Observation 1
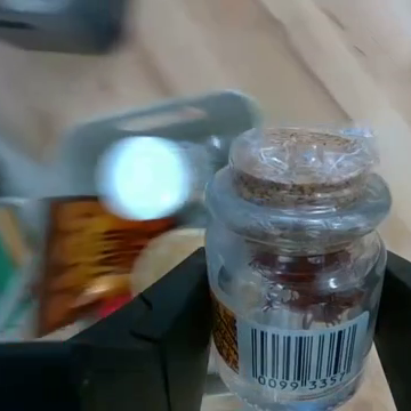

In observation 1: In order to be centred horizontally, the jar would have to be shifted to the left.
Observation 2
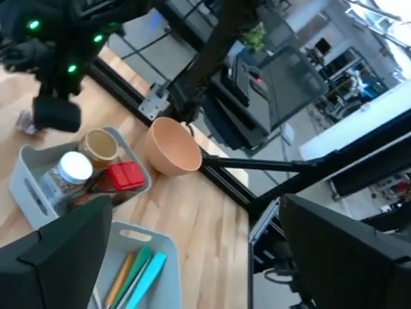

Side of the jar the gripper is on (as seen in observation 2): right
